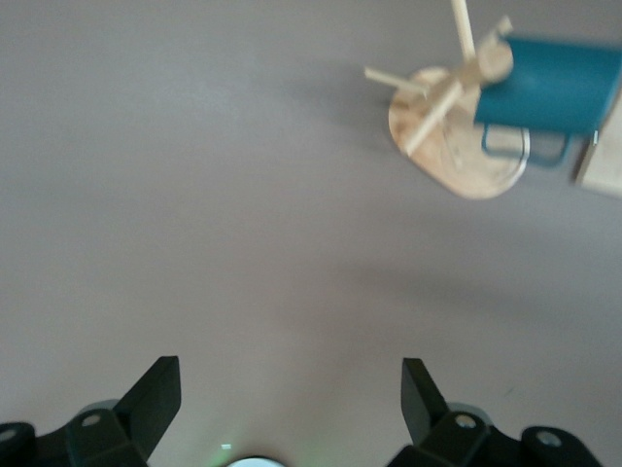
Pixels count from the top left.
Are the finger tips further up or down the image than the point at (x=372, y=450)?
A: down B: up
B
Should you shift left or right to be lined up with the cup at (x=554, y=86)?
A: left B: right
B
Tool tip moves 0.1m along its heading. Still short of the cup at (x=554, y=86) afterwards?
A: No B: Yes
B
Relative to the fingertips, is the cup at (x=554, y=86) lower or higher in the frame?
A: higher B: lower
A
